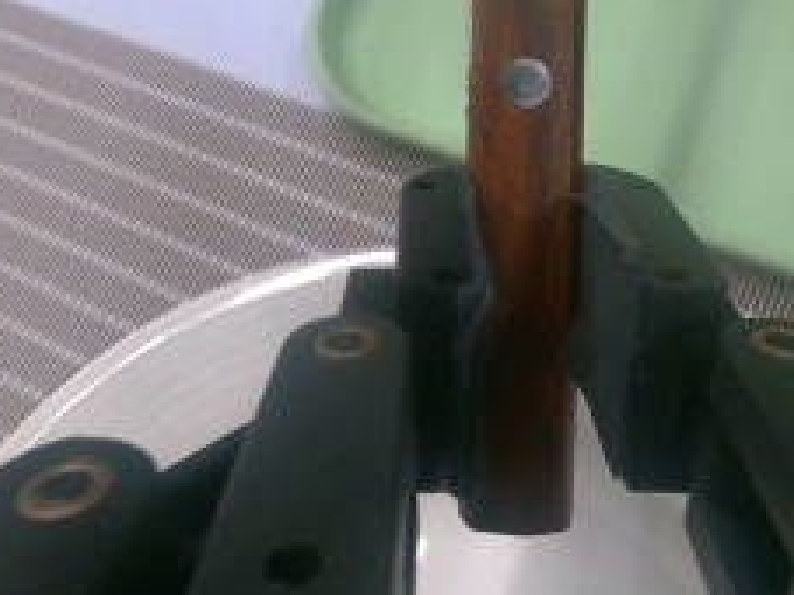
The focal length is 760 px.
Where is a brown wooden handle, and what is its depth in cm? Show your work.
Pixel: (515, 442)
Endpoints: (482, 208), (572, 210)
Span in pixels = sqrt((572 - 482)^2 + (210 - 208)^2) = 90 px
Real span: about 1.2 cm
Distance = focal length * real span / span in pixels = 760 * 1.2 / 90 = 10.1 cm
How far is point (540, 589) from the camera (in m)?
0.157
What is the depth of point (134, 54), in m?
0.224
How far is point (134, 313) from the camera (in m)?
0.198
